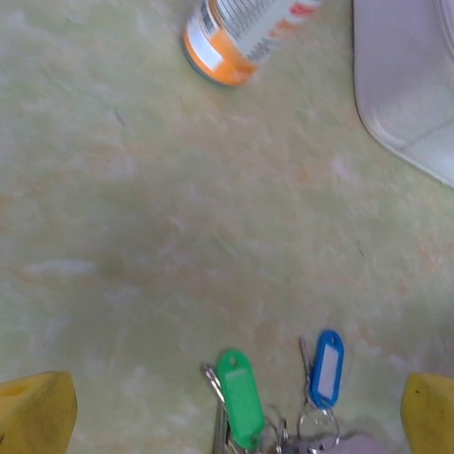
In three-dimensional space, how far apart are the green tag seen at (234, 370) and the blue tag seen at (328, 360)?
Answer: 6.9 cm
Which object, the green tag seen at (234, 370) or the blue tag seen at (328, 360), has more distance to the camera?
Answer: The blue tag
